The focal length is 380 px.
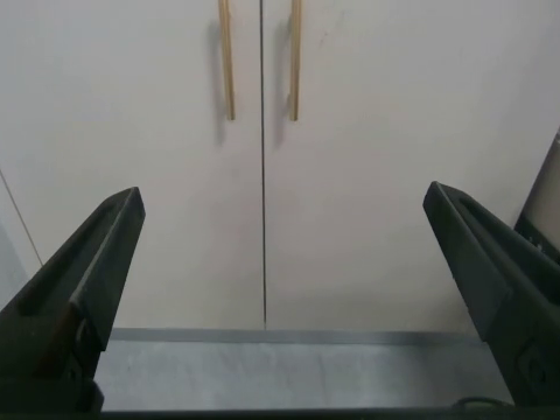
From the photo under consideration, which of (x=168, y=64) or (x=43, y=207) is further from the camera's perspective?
(x=43, y=207)

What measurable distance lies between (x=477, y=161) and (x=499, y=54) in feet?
0.491

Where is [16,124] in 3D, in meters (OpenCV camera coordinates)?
(-0.371, -0.121, 0.511)

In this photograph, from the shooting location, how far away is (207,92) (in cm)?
49.7

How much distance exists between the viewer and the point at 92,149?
0.537 m

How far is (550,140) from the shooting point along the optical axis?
1.799 ft

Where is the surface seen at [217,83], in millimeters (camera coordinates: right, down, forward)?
(-81, -165, 491)

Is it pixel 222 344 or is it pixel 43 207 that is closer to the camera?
pixel 43 207

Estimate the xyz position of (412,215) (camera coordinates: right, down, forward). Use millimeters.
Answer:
(212, 8, 617)

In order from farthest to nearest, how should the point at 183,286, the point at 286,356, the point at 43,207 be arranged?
the point at 286,356 → the point at 183,286 → the point at 43,207

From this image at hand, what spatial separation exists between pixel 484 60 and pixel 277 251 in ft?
1.326

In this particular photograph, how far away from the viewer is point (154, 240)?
632mm

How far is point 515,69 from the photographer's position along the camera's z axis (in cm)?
49.2

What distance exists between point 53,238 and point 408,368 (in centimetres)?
74.3

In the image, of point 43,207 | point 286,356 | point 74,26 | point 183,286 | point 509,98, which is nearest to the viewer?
point 74,26

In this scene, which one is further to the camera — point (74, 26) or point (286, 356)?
point (286, 356)

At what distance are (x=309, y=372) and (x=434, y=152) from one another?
51.2 centimetres

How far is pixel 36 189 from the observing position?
0.570 meters

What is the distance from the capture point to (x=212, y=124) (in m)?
0.522

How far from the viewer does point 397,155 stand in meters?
0.558

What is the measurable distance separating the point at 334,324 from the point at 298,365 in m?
0.129

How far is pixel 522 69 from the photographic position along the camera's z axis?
0.493m

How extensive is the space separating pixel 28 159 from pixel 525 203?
77.4 centimetres
